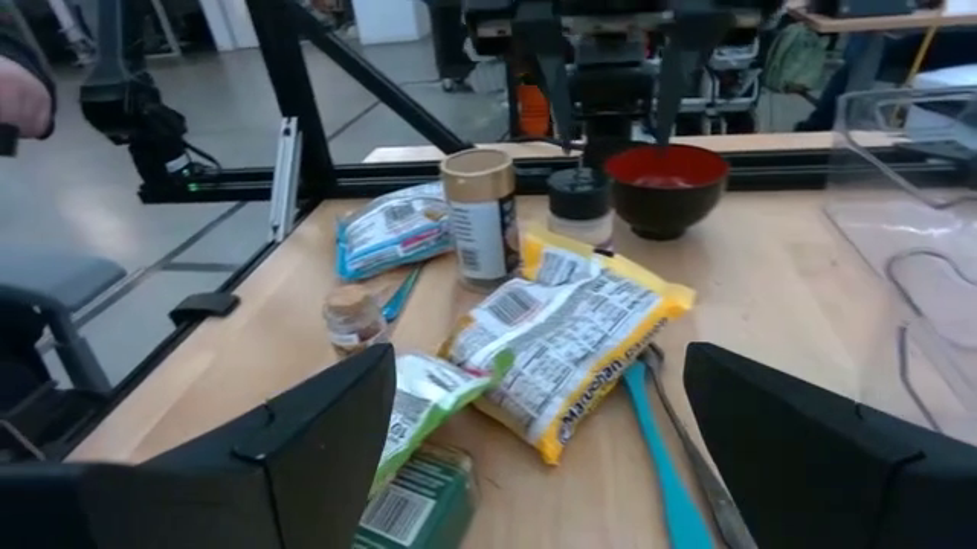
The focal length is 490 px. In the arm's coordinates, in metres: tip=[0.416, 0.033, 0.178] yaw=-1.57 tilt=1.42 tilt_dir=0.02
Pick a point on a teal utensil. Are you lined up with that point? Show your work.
Teal utensil: at (683, 519)
Spot straight below the gripper: below the picture
Offset right in the picture ≈ 0.069 m
Offset up in the picture ≈ 0.069 m
Picture right, in the arm's axes = (cos(yaw), sin(yaw)) = (cos(-1.57), sin(-1.57)) = (0.001, -1.000)
Picture up, in the arm's axes = (-sin(yaw), cos(yaw)) = (1.000, 0.001)
Move = offset right × picture right + offset up × picture up = 0.069 × (0.001, -1.000) + 0.069 × (1.000, 0.001) = (0.069, -0.069) m
New position = tip + move = (0.416, 0.033) + (0.069, -0.069) = (0.485, -0.036) m
Length of the move = √(0.069² + (-0.069)²) = 0.098 m
Lined up (within 0.02 m)? 0.098 ≥ 0.02, so no
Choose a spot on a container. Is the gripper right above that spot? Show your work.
Container: at (477, 168)
Spot straight below the gripper: below the picture
Offset right in the picture ≈ -0.028 m
Offset up in the picture ≈ 0.296 m
Picture right, in the arm's axes = (cos(yaw), sin(yaw)) = (cos(-1.57), sin(-1.57)) = (0.001, -1.000)
Picture up, in the arm's axes = (-sin(yaw), cos(yaw)) = (1.000, 0.001)
Move = offset right × picture right + offset up × picture up = -0.028 × (0.001, -1.000) + 0.296 × (1.000, 0.001) = (0.296, 0.028) m
New position = tip + move = (0.416, 0.033) + (0.296, 0.028) = (0.712, 0.061) m
Length of the move = √(0.296² + 0.028²) = 0.297 m
Lined up (within 0.02 m)? 0.297 ≥ 0.02, so no
